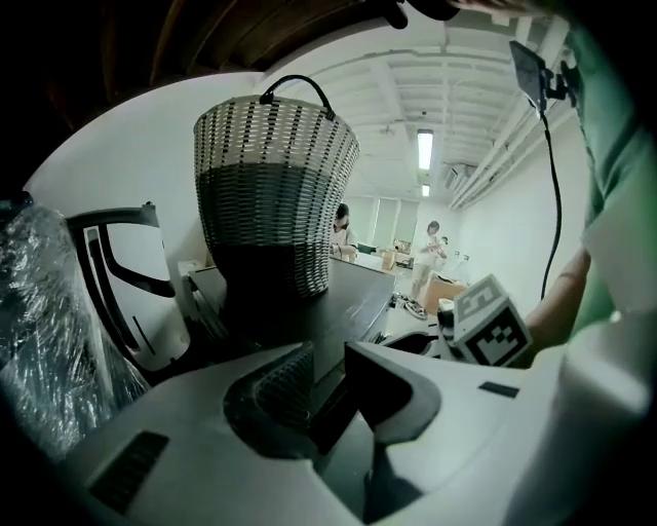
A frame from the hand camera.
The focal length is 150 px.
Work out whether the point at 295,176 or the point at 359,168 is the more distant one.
The point at 359,168
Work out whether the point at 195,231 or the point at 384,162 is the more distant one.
The point at 384,162
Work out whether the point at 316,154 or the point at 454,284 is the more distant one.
The point at 454,284
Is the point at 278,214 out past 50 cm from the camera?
No
